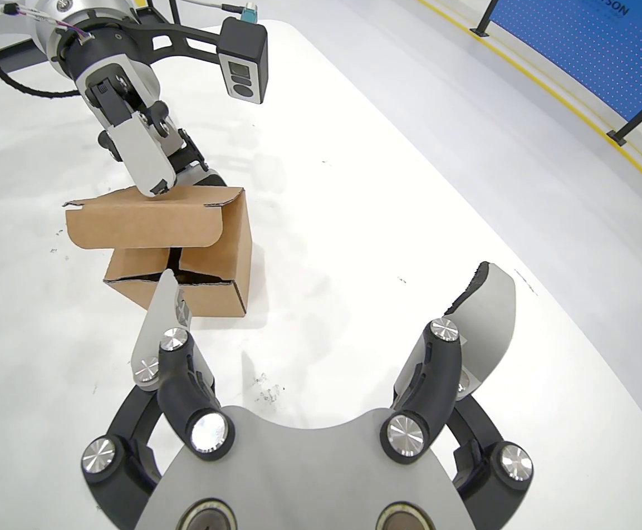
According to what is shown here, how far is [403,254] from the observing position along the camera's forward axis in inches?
11.61

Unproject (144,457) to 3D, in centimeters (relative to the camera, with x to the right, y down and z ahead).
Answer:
(-4.7, 5.1, 7.0)

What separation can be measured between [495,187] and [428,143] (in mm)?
429

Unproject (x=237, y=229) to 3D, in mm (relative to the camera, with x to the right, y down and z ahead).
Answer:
(-64, -25, 194)

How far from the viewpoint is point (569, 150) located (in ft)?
5.297

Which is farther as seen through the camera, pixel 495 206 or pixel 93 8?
pixel 495 206

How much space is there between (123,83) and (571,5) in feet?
9.540

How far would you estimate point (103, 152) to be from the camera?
0.305 metres

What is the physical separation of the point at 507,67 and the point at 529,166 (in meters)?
1.208

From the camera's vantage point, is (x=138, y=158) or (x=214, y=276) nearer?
(x=138, y=158)

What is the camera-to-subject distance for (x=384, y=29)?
199.5 cm

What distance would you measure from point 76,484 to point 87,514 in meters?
0.022

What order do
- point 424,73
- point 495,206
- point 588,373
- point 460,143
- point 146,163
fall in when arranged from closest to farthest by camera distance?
point 146,163
point 588,373
point 495,206
point 460,143
point 424,73

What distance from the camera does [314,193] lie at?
31.6 centimetres

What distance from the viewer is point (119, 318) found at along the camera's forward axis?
0.230m

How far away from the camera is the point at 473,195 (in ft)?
4.337

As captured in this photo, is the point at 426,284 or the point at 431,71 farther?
the point at 431,71

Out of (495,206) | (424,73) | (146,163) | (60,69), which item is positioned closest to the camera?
(146,163)

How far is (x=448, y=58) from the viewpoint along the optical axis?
1925mm

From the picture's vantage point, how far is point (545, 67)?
1956mm

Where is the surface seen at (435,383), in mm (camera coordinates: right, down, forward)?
(27, 29, 65)

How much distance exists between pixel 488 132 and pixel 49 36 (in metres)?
1.963

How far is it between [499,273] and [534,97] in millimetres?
2641
